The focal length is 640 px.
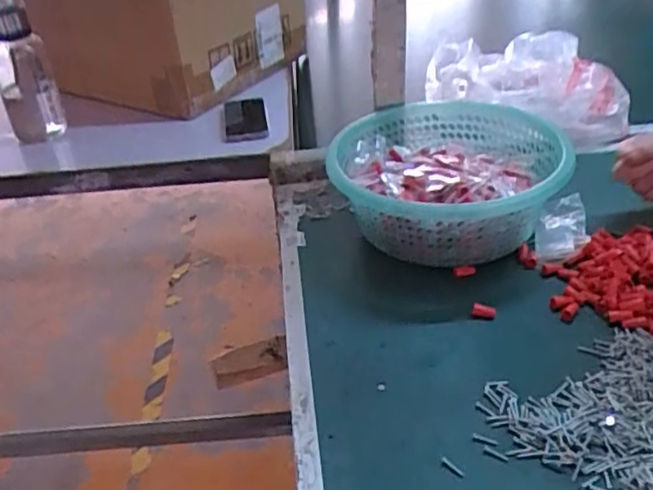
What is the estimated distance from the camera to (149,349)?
1736 mm

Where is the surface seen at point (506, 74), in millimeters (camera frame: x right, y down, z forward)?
(301, -285, 1068)

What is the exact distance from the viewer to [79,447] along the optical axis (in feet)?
4.458

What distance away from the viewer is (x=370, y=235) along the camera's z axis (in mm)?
737

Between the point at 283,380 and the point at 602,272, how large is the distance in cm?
88.2

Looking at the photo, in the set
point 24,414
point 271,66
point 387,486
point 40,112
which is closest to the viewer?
point 387,486

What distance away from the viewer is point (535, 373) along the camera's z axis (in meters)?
0.572

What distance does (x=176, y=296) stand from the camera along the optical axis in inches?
77.83

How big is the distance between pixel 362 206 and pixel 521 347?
225mm

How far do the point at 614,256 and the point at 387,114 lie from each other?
13.61 inches

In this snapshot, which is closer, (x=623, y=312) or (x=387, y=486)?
(x=387, y=486)

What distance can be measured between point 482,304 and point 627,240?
0.638 ft

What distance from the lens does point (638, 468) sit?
1.613 feet

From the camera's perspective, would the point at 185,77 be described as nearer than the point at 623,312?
No

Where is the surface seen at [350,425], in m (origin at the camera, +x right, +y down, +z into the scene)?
(0.021, 0.157, 0.555)

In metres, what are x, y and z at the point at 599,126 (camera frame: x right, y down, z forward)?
(0.395, -0.171, 0.923)

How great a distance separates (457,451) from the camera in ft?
1.705

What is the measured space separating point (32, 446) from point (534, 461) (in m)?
1.171

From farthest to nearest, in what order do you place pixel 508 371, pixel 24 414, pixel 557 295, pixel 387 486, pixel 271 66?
pixel 24 414, pixel 271 66, pixel 557 295, pixel 508 371, pixel 387 486

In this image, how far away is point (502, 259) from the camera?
2.346 feet

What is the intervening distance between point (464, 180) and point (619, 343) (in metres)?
0.220

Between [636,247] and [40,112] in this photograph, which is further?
[40,112]

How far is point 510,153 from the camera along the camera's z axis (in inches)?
33.73
